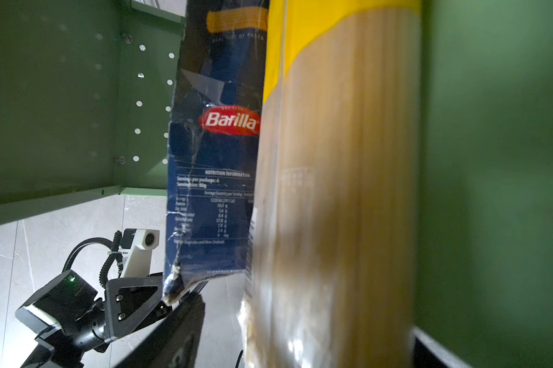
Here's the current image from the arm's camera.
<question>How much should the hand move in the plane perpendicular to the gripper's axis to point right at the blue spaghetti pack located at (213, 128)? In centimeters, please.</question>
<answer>Left by 3.7 cm / up by 6.2 cm.</answer>
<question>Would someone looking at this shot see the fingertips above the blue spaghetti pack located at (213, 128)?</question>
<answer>No.</answer>
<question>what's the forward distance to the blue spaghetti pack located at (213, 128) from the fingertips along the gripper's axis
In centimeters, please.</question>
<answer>Around 5.6 cm.</answer>
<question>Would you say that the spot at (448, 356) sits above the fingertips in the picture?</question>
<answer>No.</answer>
